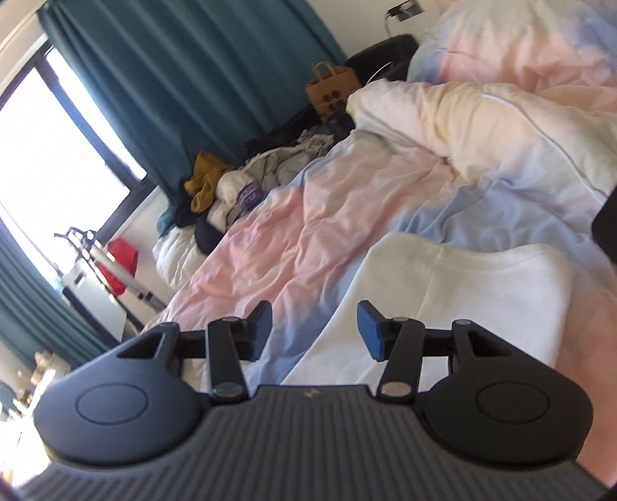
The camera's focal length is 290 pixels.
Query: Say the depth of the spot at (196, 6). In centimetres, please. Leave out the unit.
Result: 117.6
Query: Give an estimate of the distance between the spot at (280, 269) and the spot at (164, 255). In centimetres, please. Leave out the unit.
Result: 95.5
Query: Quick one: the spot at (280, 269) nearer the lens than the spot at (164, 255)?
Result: Yes
